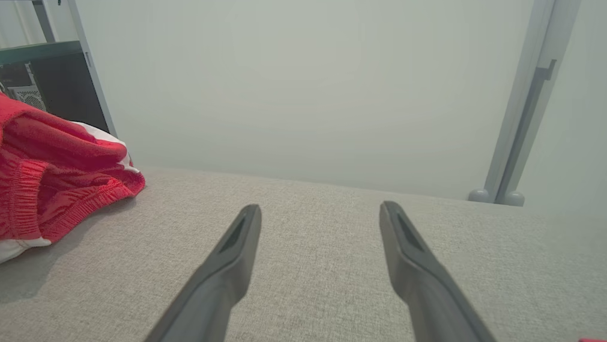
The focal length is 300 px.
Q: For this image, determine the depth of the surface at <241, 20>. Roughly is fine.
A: 58 cm
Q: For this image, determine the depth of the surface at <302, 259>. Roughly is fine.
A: 25 cm
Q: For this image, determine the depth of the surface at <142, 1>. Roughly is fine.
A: 60 cm
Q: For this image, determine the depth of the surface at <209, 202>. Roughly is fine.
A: 34 cm
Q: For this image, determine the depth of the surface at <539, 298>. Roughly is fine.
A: 22 cm
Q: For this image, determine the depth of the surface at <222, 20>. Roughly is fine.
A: 58 cm
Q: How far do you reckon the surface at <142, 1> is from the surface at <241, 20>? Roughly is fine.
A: 22 cm
